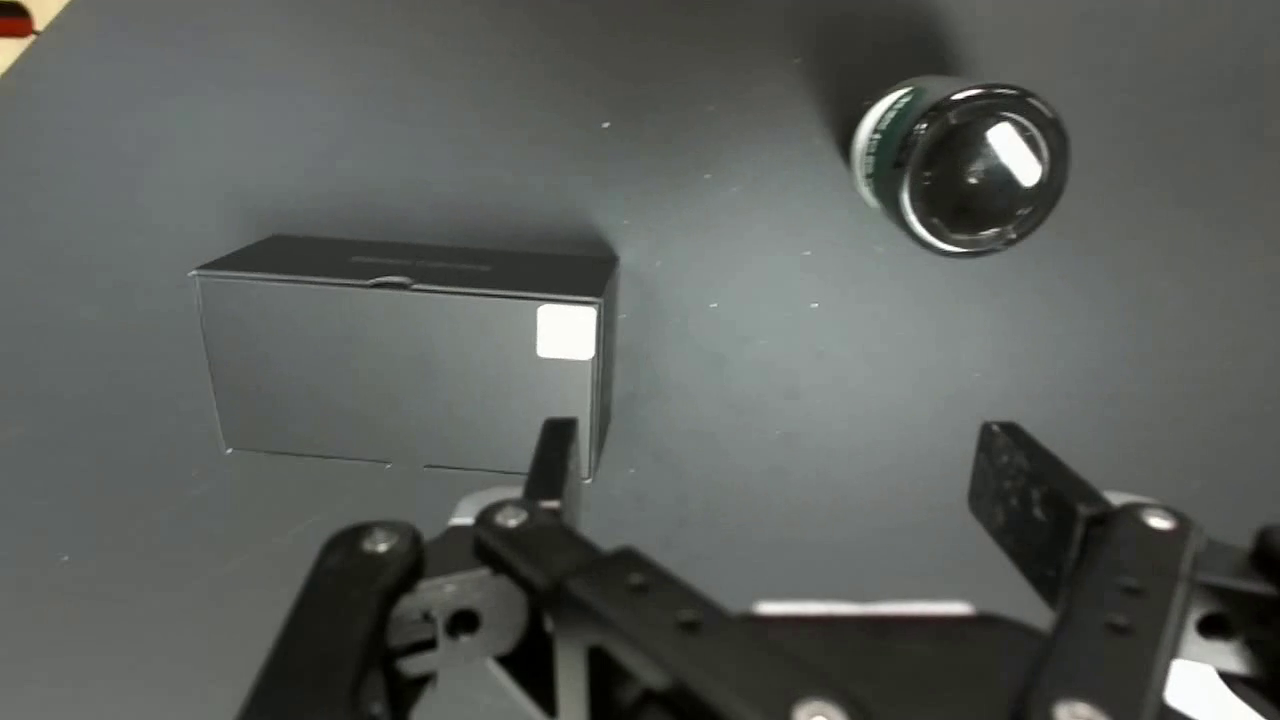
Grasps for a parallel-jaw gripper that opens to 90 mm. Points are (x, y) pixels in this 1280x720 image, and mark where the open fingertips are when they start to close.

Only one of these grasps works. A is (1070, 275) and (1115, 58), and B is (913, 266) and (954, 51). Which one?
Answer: B

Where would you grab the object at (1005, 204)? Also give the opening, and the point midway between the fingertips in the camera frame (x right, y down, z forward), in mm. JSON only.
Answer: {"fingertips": [[903, 264], [1023, 59]], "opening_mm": 83, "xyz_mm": [122, -76, 282]}

